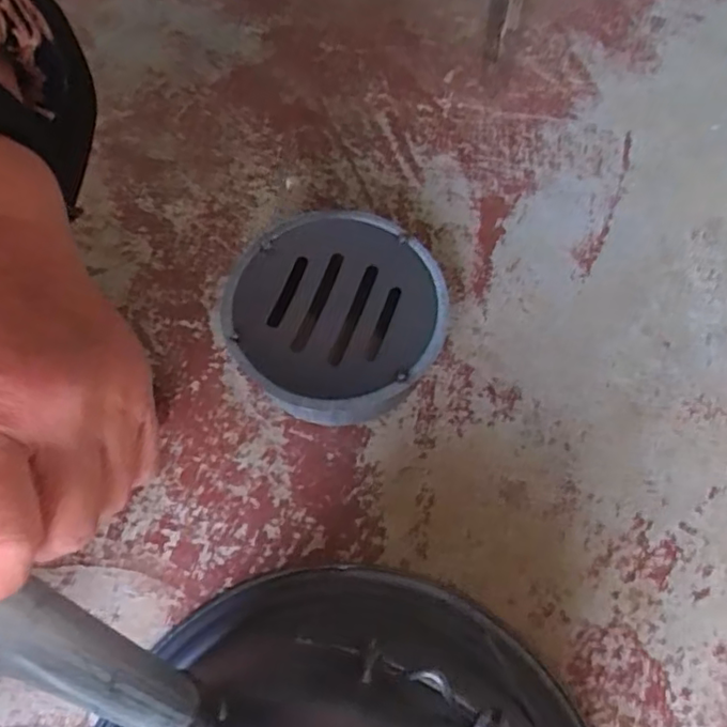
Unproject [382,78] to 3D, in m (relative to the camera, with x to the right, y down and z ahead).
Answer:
(0.023, -0.357, 0.806)

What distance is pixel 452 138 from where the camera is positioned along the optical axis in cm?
76.5

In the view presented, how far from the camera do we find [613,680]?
1.687 ft

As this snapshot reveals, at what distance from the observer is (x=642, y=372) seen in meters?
0.625

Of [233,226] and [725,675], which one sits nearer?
[725,675]

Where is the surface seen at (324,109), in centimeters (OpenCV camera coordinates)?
(-5.0, -32.4, 81.9)

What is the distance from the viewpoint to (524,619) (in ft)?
1.745

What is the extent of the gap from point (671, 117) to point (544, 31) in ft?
0.662

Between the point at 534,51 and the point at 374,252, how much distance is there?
42.3cm

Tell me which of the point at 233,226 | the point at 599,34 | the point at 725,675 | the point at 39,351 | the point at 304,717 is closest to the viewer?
the point at 39,351

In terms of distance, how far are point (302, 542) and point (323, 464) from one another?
0.073 metres

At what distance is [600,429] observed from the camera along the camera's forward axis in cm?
60.2

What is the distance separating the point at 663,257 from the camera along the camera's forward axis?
680mm

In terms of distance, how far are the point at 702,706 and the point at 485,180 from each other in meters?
0.549

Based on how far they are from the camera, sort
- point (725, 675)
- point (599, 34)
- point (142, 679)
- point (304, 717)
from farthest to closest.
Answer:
point (599, 34)
point (725, 675)
point (304, 717)
point (142, 679)

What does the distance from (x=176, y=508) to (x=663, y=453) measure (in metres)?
0.449

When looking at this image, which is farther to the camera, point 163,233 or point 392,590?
point 163,233

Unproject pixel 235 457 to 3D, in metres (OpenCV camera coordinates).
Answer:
(-0.120, 0.088, 0.605)

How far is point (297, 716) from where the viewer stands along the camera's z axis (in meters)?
0.357

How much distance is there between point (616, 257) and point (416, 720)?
51.4cm

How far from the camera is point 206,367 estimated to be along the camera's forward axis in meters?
0.647

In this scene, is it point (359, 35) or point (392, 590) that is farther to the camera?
point (359, 35)

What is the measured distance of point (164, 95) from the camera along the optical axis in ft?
2.671
